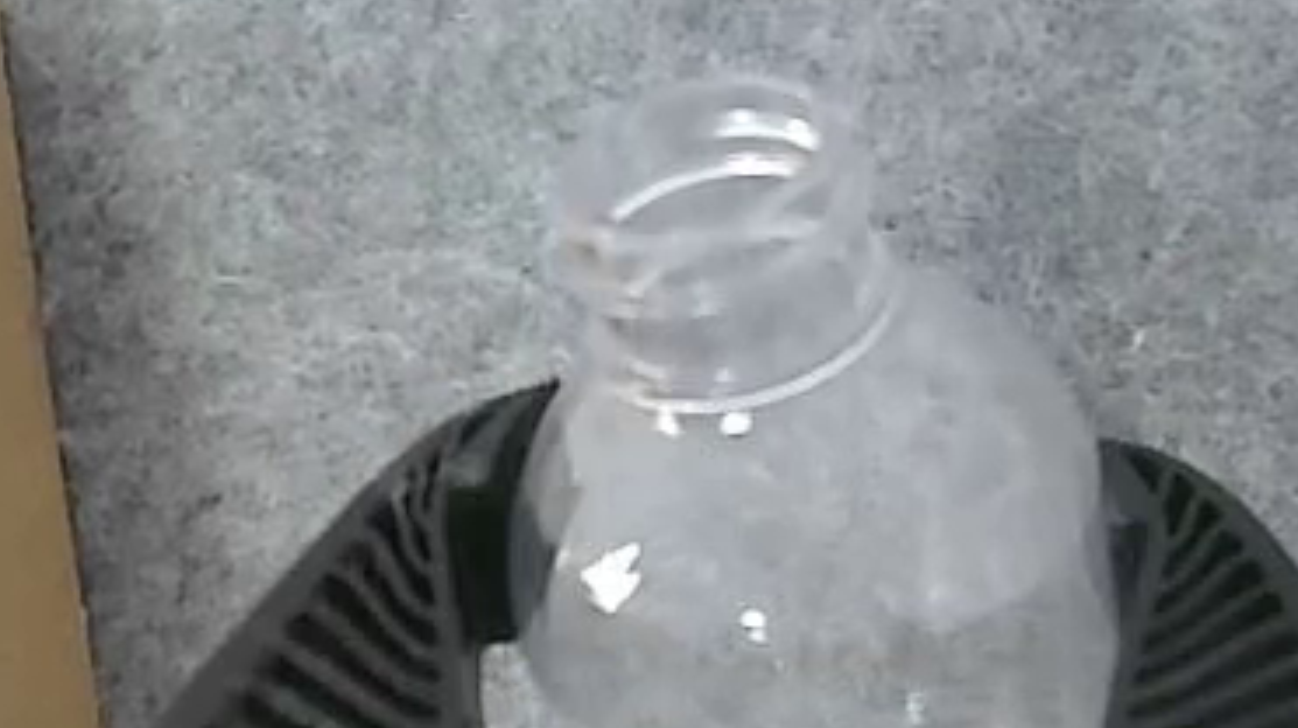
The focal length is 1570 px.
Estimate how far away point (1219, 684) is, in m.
0.100
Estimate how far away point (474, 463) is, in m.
0.122
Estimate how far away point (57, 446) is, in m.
0.243
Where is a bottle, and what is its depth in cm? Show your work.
Position in the image: (813, 582)
Edge pixels: (516, 561), (1103, 561)
Apparent size = 1103 - 516 = 587 px
True size ≈ 4.5 cm
Distance = focal length × true size / apparent size = 1570 × 4.5 / 587 = 12.0 cm
